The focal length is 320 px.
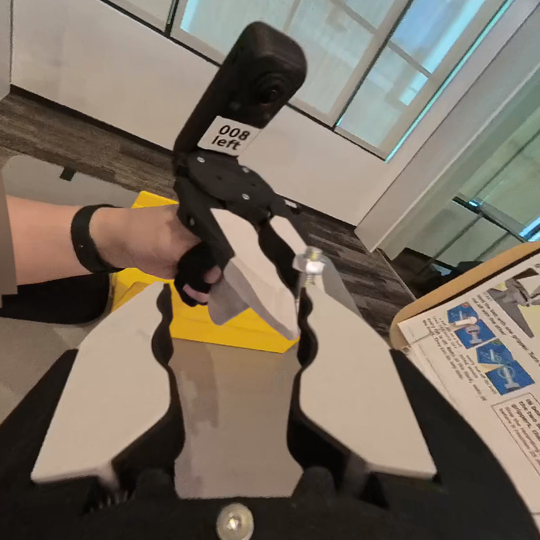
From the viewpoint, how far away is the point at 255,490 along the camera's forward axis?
338mm

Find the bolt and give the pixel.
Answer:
[307,279]

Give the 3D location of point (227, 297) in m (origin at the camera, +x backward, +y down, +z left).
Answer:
(-0.198, 0.019, 0.028)

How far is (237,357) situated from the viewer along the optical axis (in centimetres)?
47.6

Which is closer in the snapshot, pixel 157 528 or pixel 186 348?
pixel 157 528

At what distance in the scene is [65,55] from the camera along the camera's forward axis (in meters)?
2.202

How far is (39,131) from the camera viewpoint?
203.8 cm

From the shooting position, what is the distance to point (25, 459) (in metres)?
0.055

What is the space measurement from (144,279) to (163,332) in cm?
39.7

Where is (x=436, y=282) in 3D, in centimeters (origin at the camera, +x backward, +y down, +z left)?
(-355.4, 16.4, -171.9)

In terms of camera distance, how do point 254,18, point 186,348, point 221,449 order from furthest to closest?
point 254,18, point 186,348, point 221,449

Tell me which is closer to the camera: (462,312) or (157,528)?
(157,528)

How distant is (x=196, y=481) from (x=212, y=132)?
33.3cm

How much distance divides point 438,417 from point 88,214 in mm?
294

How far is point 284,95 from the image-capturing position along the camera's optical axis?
0.214m

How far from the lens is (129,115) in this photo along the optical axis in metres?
2.522

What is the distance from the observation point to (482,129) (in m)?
2.966

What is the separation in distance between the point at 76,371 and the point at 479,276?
1.698 feet
